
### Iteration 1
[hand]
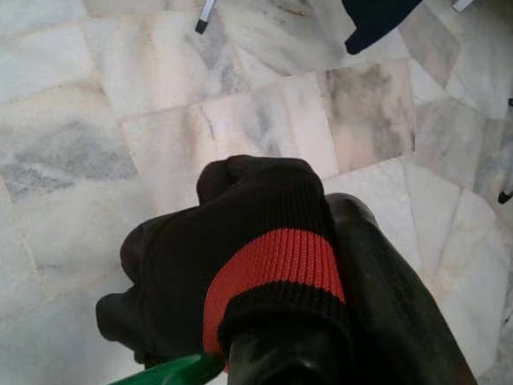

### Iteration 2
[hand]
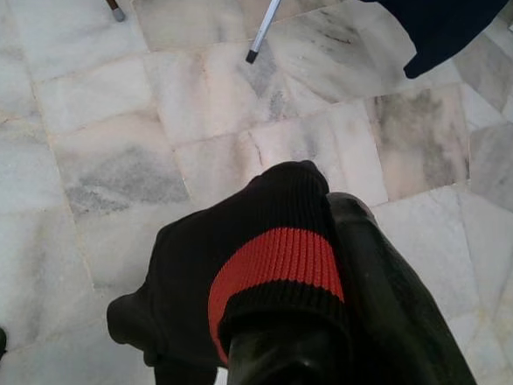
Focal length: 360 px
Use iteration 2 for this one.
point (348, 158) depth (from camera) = 36 in
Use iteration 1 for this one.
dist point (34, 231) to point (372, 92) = 37 in
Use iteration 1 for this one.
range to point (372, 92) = 41 in
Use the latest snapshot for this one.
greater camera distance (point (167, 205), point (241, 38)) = point (241, 38)
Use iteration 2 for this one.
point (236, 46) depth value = 37 in
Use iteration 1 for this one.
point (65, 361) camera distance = 25 in
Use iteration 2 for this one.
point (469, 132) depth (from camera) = 41 in
